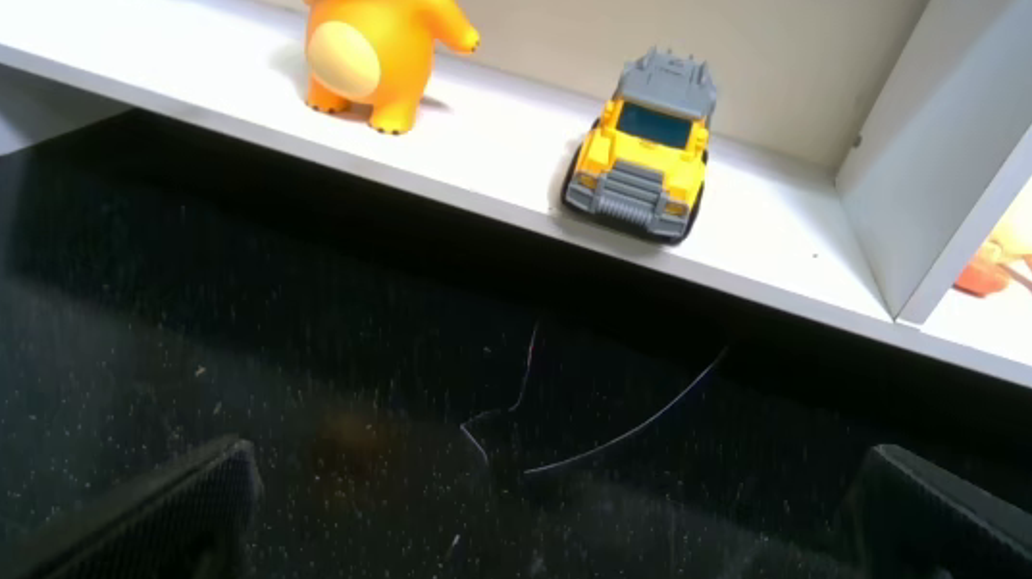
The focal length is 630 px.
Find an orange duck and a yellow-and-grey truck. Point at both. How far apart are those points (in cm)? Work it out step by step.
Orange duck: at (372, 33), depth ≈ 30.2 cm
Yellow-and-grey truck: at (644, 129), depth ≈ 27.7 cm
Offset in the image plane ≈ 13.7 cm
Depth offset = 30.2 - 27.7 = 2.5 cm
Total distance = √(offset in the image plane² + depth offset²) = √(13.7² + 2.5²) = 13.9 cm
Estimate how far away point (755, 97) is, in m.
0.43
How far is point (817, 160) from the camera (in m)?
0.45
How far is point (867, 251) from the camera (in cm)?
34.0
